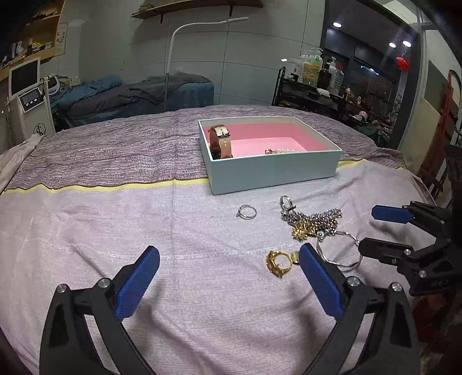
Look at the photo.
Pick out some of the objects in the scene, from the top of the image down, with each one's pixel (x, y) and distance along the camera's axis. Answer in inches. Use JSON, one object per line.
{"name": "brown leather watch", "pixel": [220, 147], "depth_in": 9.5}
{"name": "light blue box", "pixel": [234, 174], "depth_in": 8.2}
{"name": "silver chain necklace", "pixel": [319, 226], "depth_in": 7.0}
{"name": "gold ring", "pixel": [275, 268], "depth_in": 5.6}

